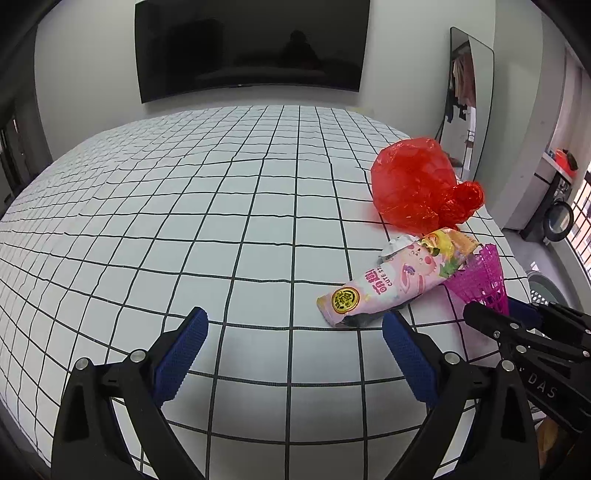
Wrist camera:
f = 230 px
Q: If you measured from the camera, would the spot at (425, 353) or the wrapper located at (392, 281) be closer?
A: The spot at (425, 353)
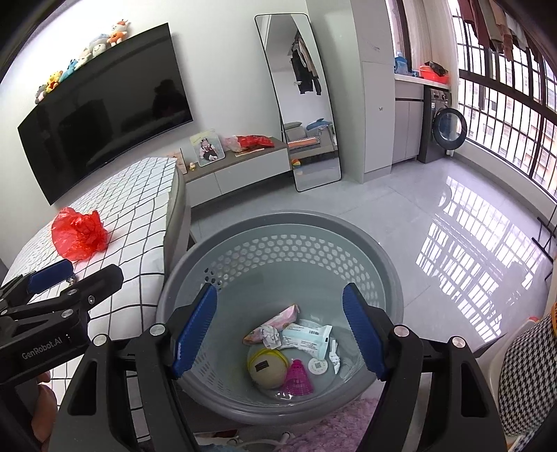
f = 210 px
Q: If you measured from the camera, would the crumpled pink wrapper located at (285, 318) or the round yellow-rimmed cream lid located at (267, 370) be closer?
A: The round yellow-rimmed cream lid
